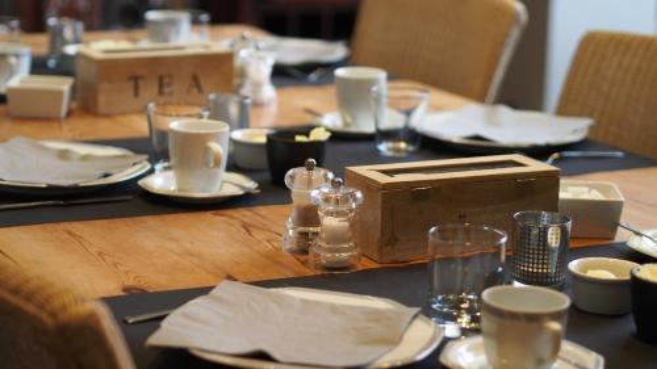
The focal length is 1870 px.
### Which sits further from the lens, the folded napkin at [283, 326] or the cup saucer at [197, 197]? Tell me briefly.
The cup saucer sits farther back.

### How much farther off is the box lid at [451, 172] than the saucer at [478, 359]? Roughly is fine. Tell me briefly.
Looks like 0.3 m.

### Seen from the camera, which is farther off, the spot at pixel [133, 243] or the white plate at [496, 145]? Tell me briefly.
The white plate at [496, 145].

### Estimate the distance from the camera to the spot at pixel [151, 225]. Roughly is fine. Tell me briefly.
Somewhere near 2.1 m.

### How distant is the folded napkin at [283, 326] from the box lid at [451, 172]? Roughly is fine. Tell me briefly.
Just about 0.4 m.

### Tell me how far into the scene the spot at pixel [591, 311] sits, measured from the camera. Roughly is fine. Tell me briefly.
I'd estimate 1.8 m.

### Depth estimate for the spot at pixel [114, 131], please. Roughly is fine. Tell me briefly.
Estimated at 2.6 m.

